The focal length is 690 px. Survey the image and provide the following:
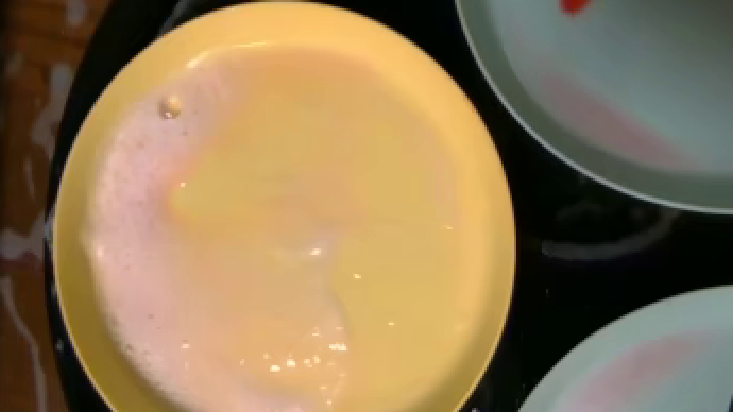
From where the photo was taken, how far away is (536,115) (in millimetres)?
239

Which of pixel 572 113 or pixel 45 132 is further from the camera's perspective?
pixel 45 132

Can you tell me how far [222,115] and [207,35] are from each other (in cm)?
3.2

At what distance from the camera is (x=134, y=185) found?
28.6 centimetres

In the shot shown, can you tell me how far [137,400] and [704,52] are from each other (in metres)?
0.247

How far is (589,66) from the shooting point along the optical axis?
0.240m

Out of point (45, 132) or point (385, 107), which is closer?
point (385, 107)

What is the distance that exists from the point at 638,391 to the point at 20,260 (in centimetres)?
26.6

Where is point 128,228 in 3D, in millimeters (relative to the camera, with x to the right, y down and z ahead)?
(-100, 9, 287)

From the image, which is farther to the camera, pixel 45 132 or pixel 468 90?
pixel 45 132

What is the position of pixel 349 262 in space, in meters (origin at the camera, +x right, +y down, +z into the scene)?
(-0.007, 0.022, 0.267)

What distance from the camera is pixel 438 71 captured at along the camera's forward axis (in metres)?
0.242

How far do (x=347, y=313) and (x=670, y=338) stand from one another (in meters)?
0.115

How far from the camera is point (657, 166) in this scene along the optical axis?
234mm

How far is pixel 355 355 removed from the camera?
26.6cm

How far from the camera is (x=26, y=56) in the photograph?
314 millimetres

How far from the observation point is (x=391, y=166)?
263mm

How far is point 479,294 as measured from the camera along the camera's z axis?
9.83 inches

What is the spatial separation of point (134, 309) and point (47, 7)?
14.4 cm

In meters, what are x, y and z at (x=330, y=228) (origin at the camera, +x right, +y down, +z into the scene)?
(-0.014, 0.009, 0.269)

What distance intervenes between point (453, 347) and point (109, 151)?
0.523 feet
